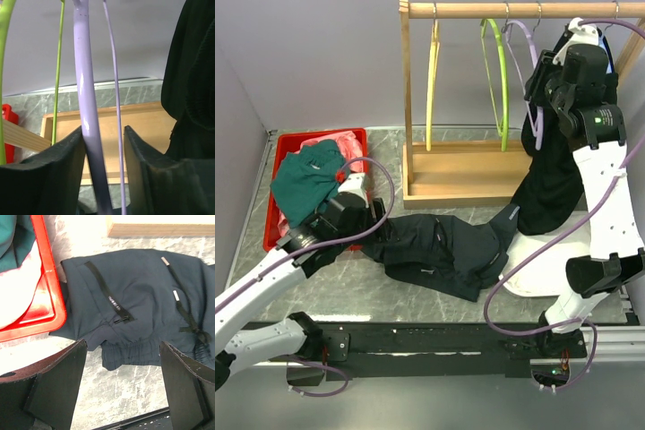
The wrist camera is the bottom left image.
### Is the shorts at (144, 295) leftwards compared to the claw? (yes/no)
no

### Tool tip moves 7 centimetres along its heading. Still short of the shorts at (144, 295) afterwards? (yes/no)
yes

